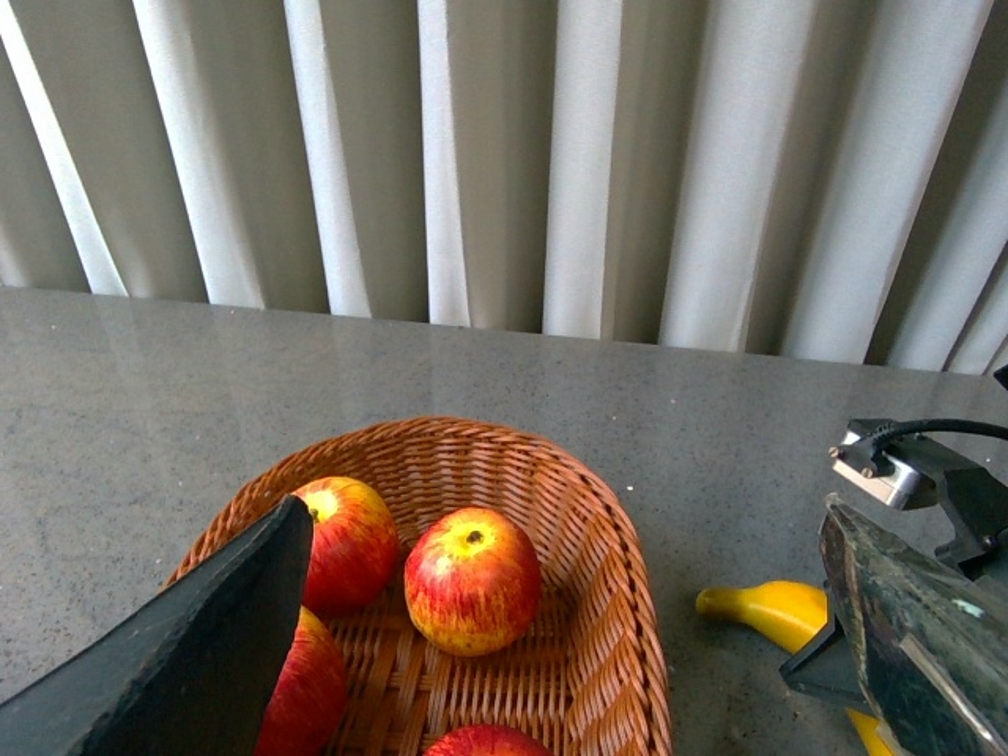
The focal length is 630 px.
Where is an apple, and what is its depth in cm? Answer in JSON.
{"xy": [474, 578], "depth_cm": 28.9}
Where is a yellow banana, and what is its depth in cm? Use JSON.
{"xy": [785, 610], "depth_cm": 34.6}
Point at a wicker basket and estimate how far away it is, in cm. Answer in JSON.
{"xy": [583, 684], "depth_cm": 29.9}
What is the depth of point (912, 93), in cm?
50.3
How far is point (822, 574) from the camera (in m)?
0.399
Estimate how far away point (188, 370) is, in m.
0.607
